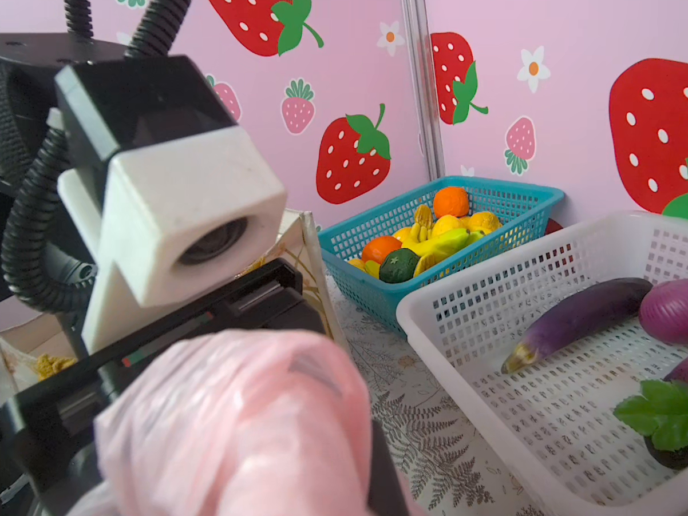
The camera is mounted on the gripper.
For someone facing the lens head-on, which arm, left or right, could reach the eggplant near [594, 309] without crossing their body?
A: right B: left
B
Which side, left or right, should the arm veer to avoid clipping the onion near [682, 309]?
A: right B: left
B
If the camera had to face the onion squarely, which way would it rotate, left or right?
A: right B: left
A
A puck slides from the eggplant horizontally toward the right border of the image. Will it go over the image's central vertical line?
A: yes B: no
B
